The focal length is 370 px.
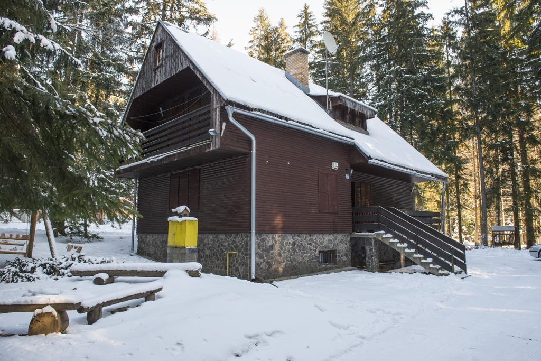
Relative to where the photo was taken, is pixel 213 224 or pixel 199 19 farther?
pixel 199 19

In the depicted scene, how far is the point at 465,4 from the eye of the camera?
2720 centimetres

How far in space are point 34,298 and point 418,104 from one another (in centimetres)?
2634

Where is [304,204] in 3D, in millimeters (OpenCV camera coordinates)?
(1201, 838, 12945)

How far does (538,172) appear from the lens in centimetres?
2388

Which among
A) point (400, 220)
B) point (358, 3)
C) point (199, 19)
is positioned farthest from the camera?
point (358, 3)

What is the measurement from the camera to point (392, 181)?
19078mm

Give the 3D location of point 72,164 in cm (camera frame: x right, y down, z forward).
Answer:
(-280, -23, 519)

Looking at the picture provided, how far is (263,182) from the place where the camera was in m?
11.7

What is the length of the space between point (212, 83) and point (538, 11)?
1581 centimetres

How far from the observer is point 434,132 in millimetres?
26406

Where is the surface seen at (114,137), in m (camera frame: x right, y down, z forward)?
(-2.18, -0.61, 5.13)

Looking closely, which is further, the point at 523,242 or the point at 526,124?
the point at 523,242

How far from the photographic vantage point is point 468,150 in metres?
30.6

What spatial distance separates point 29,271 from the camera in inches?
400

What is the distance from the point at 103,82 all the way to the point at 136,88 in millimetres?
2888

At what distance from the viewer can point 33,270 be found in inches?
401

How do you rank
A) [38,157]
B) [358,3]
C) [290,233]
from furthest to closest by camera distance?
[358,3], [290,233], [38,157]

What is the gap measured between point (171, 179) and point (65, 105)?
10497mm

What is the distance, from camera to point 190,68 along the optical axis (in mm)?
12438

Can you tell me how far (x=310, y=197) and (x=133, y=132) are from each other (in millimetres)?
8761

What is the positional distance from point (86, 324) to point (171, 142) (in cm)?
859
